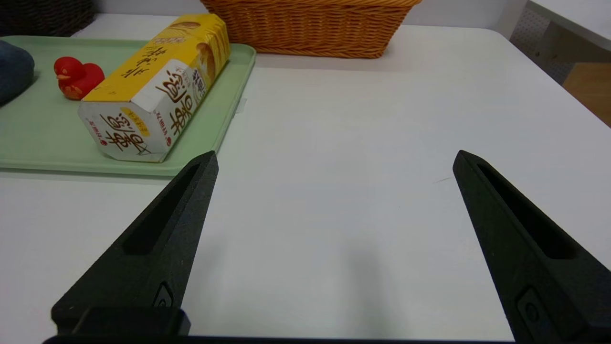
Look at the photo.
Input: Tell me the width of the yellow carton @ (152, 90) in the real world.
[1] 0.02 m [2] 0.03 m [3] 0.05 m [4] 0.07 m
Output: [4] 0.07 m
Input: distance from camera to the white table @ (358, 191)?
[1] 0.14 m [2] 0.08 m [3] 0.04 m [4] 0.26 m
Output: [4] 0.26 m
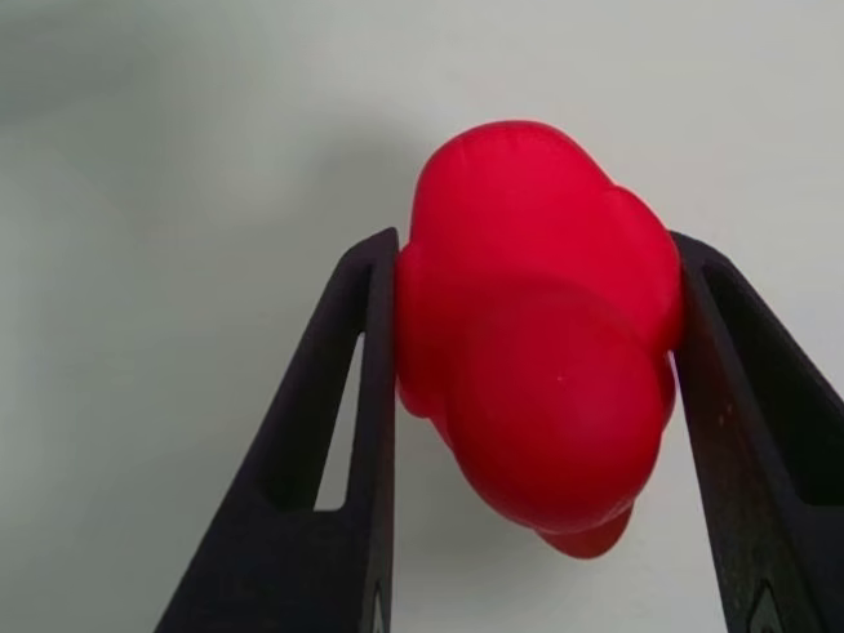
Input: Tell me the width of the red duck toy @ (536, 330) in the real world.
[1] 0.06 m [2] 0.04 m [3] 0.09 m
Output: [2] 0.04 m
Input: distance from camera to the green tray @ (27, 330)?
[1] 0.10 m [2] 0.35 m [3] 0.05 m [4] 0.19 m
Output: [4] 0.19 m
